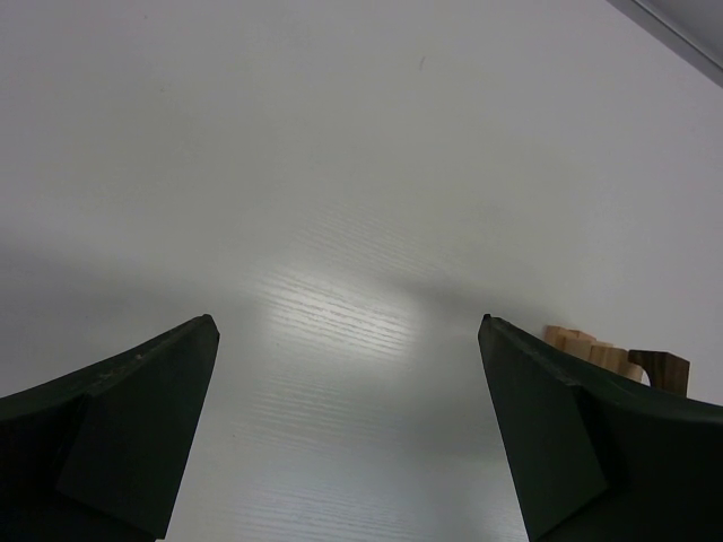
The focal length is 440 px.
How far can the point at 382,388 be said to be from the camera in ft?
1.158

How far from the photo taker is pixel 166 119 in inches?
11.88

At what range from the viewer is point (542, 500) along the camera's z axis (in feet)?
0.321

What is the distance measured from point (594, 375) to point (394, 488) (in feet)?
0.998

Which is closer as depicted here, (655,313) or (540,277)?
(540,277)

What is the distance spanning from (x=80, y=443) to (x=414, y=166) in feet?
1.086

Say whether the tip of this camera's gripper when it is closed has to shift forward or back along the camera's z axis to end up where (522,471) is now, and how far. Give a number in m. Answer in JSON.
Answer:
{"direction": "back", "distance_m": 0.038}

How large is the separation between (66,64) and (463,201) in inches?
12.12

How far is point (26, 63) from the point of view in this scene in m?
0.273

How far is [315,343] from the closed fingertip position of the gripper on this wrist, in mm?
191

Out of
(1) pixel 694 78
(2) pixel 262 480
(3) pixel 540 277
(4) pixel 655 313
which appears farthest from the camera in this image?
(1) pixel 694 78

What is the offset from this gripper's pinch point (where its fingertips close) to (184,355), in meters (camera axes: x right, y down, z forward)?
(-0.044, 0.005, -0.026)

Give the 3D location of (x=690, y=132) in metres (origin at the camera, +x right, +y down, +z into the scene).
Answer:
(0.385, -0.164, 0.518)

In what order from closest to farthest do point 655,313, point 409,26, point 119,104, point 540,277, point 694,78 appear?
1. point 119,104
2. point 409,26
3. point 540,277
4. point 655,313
5. point 694,78

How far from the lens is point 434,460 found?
36.8cm

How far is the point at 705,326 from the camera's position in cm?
51.0

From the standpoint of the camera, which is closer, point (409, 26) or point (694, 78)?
point (409, 26)

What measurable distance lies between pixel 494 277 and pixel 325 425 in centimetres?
19.5

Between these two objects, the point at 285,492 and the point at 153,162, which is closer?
the point at 153,162

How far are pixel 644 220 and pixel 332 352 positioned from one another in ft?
1.239

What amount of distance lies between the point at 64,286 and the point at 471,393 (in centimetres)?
31.7

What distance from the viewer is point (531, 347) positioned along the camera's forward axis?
0.361 feet

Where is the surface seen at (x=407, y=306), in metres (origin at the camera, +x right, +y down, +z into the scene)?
(0.034, 0.029, 0.365)

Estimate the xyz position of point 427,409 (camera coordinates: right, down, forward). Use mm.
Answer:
(51, 115, 368)

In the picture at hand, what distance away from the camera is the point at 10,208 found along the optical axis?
267 millimetres

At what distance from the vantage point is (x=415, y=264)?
369 mm

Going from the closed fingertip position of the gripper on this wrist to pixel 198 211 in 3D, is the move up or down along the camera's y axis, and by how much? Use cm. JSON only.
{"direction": "up", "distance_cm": 6.0}
